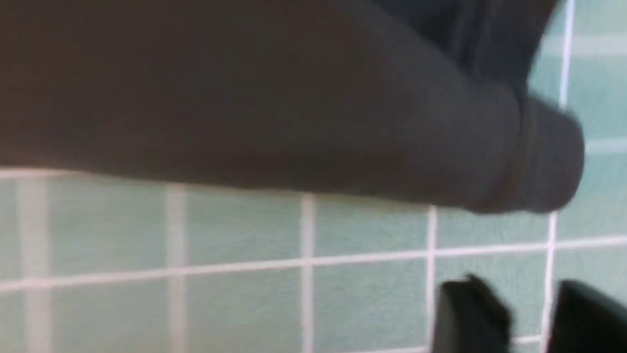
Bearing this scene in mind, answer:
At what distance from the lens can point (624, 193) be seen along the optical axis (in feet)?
0.825

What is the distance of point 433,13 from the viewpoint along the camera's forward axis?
0.223 m

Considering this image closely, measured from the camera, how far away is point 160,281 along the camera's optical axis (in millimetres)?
221

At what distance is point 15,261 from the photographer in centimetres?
21.1

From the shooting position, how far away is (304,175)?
0.222 m

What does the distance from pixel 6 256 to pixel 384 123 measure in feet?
0.458

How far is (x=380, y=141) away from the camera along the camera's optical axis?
0.217 metres

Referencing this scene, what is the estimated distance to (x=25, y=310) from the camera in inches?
8.44

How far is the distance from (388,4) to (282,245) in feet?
0.316

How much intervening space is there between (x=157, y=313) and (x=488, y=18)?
0.161 meters

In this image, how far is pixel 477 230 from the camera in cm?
24.2

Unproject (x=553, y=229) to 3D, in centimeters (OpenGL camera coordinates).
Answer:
(9.5, -2.1, -24.8)

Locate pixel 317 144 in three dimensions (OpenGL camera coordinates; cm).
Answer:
(0.1, 1.1, -21.5)

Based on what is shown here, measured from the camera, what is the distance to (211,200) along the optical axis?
0.221 m

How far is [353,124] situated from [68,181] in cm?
10.1

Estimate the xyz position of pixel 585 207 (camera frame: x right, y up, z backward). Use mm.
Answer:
(108, -12, -249)

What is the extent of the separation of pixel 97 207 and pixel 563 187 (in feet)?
0.574

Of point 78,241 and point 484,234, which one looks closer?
point 78,241
